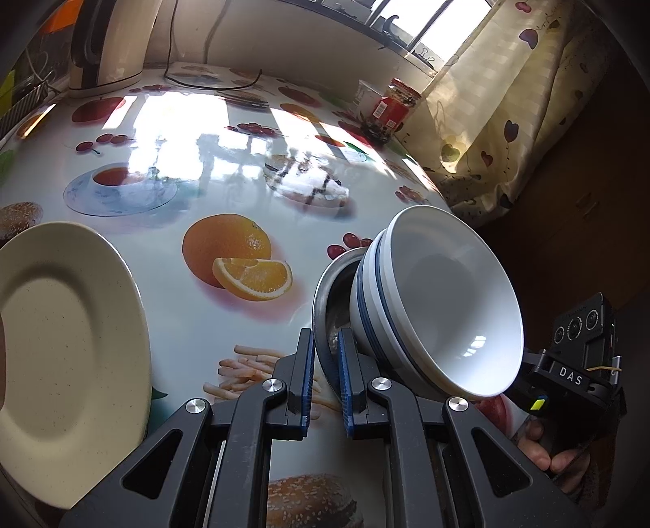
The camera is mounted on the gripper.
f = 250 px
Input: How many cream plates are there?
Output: There is one cream plate.
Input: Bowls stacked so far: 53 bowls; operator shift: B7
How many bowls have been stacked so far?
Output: 53 bowls
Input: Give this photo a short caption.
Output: Gripper reaching for stacked bowls
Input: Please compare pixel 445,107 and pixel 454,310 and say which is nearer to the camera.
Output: pixel 454,310
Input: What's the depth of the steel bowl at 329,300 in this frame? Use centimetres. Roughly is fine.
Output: 13 cm
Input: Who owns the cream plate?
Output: Can't tell from the photo.
